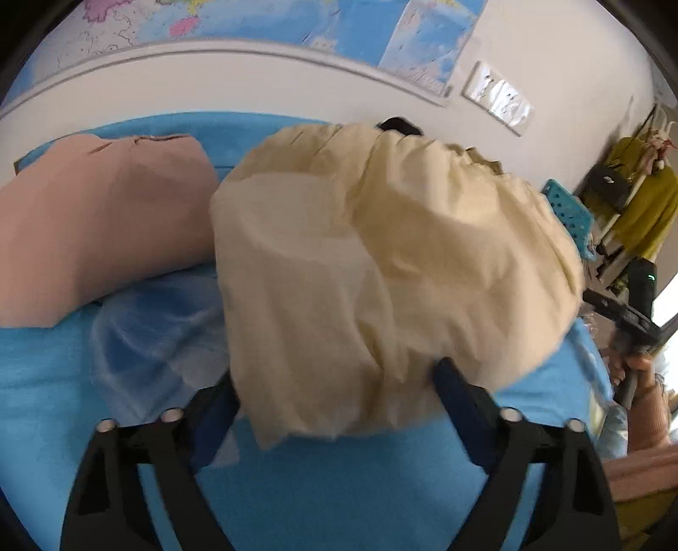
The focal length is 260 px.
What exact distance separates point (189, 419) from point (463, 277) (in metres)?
0.128

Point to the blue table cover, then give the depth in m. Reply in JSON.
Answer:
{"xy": [339, 487], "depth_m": 0.099}

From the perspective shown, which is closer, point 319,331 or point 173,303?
point 319,331

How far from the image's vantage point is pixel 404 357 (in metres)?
0.101

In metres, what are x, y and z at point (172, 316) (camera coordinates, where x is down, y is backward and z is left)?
(0.015, -0.127, 0.096)

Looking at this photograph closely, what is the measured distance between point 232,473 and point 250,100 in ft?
1.240

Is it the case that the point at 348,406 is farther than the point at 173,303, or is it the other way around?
the point at 173,303

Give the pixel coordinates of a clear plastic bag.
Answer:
(148,339)

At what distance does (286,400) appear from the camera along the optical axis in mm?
89

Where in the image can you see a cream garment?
[381, 263]

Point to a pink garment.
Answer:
[98, 229]

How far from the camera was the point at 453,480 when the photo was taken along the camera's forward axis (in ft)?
0.371

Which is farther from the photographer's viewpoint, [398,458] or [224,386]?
[398,458]

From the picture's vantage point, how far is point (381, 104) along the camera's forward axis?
323mm

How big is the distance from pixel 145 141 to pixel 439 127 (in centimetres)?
45.8

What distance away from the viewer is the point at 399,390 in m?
0.101

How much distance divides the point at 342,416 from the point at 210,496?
74 mm

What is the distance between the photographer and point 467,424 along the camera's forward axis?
0.074 metres

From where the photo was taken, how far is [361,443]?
118 mm

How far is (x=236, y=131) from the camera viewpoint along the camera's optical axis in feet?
0.890

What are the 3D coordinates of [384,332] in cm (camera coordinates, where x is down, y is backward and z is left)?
(1.6, -9.9, -1.8)
